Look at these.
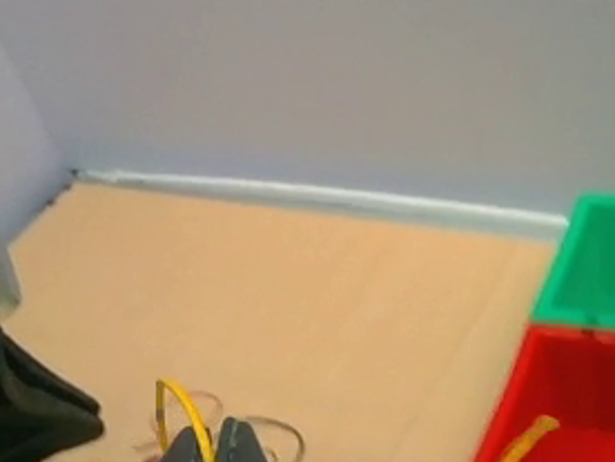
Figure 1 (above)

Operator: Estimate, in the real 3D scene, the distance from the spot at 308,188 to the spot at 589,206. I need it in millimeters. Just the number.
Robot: 314
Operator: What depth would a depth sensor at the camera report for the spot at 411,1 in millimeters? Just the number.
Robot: 658
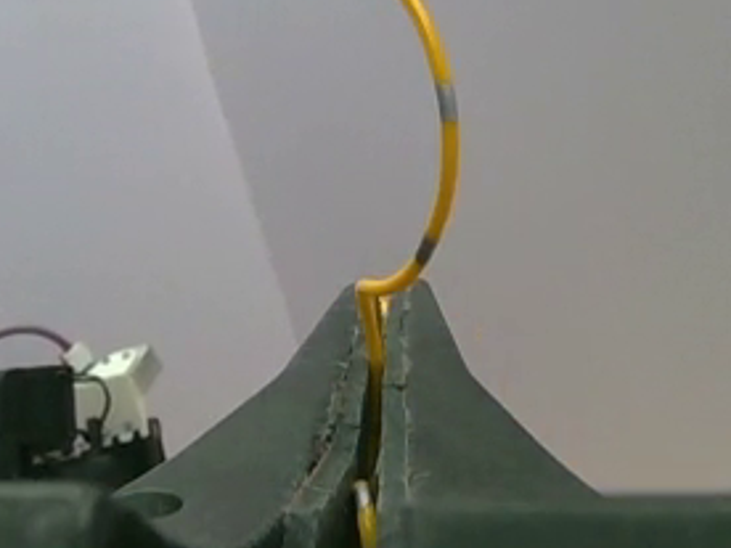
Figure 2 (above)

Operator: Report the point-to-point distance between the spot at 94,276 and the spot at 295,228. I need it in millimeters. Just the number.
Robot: 233
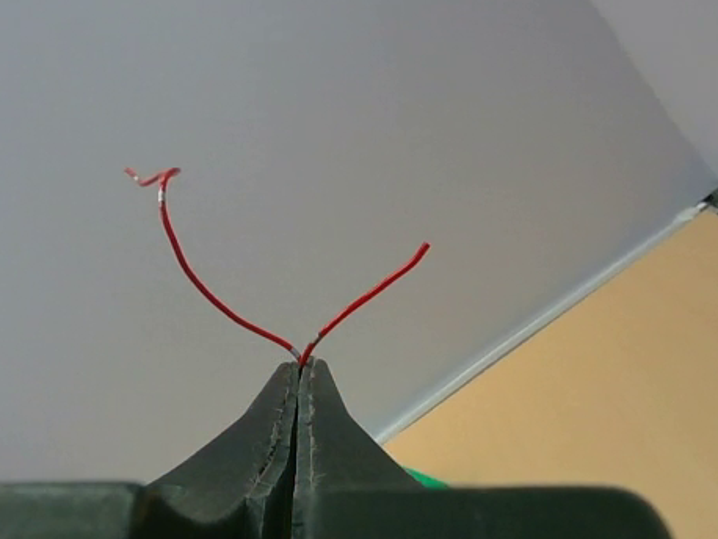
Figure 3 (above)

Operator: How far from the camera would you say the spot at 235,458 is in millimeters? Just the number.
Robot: 86
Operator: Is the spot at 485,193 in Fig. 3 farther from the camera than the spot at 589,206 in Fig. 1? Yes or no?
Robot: yes
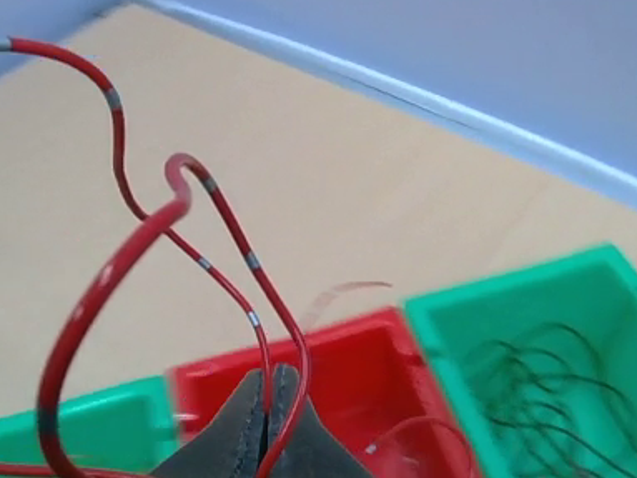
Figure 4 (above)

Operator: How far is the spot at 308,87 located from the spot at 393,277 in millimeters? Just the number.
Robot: 232
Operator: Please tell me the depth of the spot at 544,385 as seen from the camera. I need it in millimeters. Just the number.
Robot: 368
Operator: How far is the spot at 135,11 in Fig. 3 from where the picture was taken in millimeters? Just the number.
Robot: 659
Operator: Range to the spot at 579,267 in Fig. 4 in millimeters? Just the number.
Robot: 339
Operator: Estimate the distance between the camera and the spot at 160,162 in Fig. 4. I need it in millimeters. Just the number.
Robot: 547
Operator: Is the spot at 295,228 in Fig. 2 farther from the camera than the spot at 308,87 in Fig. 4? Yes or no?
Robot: yes
